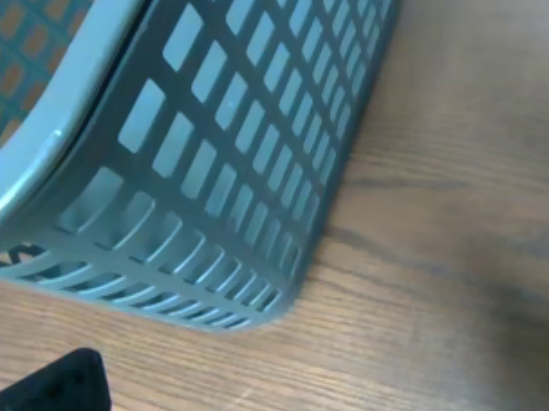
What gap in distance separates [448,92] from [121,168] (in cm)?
30.8

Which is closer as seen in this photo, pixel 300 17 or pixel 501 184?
pixel 300 17

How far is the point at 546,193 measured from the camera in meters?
0.380

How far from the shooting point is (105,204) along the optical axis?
0.214 m

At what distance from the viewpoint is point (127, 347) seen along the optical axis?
46.7 cm

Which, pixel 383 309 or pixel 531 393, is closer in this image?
pixel 531 393

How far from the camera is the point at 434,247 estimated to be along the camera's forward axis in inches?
15.67

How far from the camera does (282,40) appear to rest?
295mm

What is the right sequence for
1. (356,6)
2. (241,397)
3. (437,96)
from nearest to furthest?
1. (356,6)
2. (241,397)
3. (437,96)

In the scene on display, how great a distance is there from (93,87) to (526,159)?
32.0 cm

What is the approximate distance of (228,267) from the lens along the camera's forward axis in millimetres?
310

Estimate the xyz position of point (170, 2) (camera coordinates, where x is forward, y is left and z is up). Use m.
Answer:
(0.202, 0.035, 0.069)

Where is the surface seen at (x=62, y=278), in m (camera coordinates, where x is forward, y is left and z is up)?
(0.237, 0.079, -0.027)

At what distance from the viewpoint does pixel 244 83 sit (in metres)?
0.272

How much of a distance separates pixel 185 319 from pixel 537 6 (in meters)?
0.358

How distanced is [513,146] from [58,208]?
1.053 feet

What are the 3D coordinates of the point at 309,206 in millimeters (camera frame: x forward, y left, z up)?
(379, -24, 0)

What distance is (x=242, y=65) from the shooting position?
0.267 m

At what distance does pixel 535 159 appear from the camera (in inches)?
15.44

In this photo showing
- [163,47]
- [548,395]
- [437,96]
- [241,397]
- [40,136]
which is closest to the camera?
[40,136]

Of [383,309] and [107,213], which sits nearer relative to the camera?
[107,213]

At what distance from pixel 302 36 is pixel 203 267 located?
0.132m

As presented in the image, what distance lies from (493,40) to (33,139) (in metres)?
0.384
